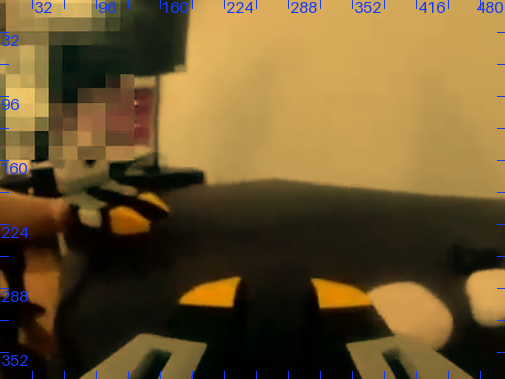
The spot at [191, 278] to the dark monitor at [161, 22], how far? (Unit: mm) 795 mm
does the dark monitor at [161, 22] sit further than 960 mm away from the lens no
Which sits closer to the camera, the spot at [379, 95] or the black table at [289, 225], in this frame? the black table at [289, 225]
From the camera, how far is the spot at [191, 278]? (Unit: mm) 210 mm
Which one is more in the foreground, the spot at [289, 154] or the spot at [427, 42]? the spot at [427, 42]
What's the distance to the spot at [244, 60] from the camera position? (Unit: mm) 1033 mm
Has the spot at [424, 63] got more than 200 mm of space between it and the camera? yes
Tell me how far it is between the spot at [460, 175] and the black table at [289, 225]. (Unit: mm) 416 mm
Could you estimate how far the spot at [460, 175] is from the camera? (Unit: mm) 403 mm
